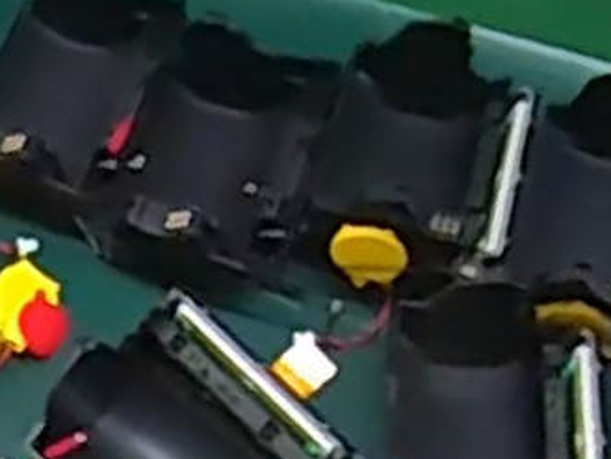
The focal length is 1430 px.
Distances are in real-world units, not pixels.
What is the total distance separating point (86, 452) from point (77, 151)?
0.088 m

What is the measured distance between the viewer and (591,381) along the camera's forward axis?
0.369m

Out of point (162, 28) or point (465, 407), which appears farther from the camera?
point (162, 28)

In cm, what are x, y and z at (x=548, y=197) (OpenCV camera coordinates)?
(6.6, -0.9, 39.7)

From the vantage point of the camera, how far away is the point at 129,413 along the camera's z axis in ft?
1.236

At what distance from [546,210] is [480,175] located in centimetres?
2.1

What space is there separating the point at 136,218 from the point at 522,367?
10.9 cm

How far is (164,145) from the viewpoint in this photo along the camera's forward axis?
1.318ft

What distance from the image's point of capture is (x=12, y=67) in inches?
16.53

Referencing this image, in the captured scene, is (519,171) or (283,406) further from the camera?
(519,171)

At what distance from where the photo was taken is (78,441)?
375 millimetres

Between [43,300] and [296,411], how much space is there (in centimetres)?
8.2

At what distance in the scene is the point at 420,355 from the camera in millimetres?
379

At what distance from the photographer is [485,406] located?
1.213ft

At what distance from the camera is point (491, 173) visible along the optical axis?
1.310 ft

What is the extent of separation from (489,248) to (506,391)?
0.124ft

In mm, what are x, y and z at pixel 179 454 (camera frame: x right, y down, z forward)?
(-33, 59, 371)

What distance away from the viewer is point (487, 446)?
365 millimetres

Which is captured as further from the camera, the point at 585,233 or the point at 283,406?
the point at 585,233

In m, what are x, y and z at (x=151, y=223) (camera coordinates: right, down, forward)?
(-0.040, -0.001, 0.368)

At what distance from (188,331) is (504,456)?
0.282ft
